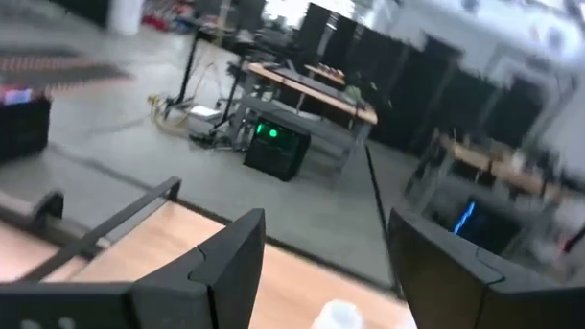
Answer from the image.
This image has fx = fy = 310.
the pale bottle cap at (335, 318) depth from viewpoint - 10.5 in
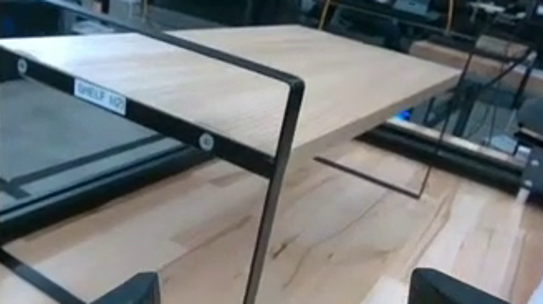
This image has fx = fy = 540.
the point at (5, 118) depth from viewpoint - 107.5 in
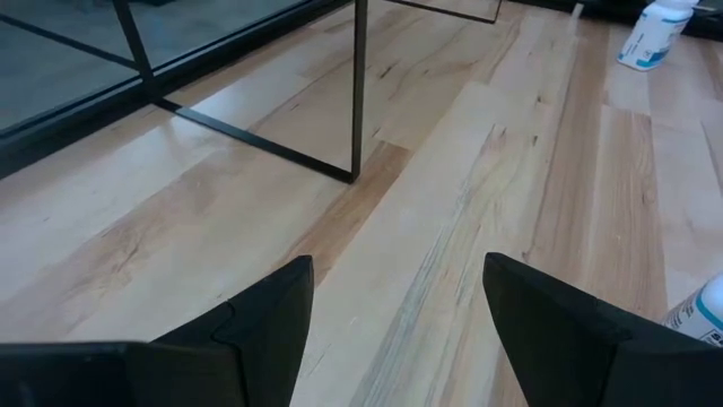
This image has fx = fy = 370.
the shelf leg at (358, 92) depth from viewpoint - 8.6 in
